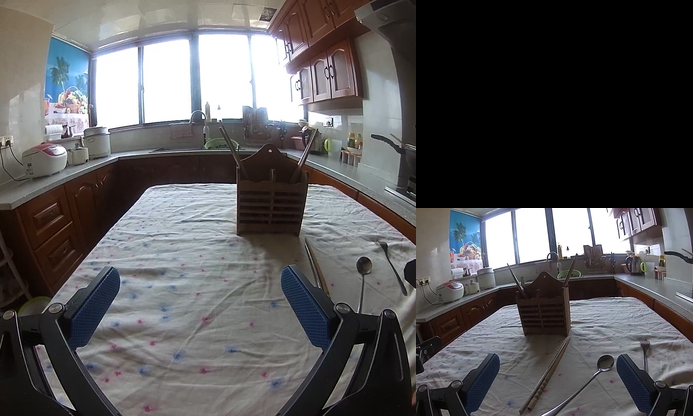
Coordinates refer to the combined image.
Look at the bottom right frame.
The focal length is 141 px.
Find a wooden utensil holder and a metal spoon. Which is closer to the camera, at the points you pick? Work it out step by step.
Wooden utensil holder: at (544, 311), depth ≈ 39.5 cm
Metal spoon: at (581, 387), depth ≈ 21.4 cm
Depths: 21.4 < 39.5
Closer: metal spoon
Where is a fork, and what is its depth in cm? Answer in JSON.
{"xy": [644, 352], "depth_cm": 25.9}
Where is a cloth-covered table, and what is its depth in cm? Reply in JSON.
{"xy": [611, 316], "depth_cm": 49.3}
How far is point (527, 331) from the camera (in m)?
0.433
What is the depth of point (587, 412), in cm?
16.3
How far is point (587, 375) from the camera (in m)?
0.241
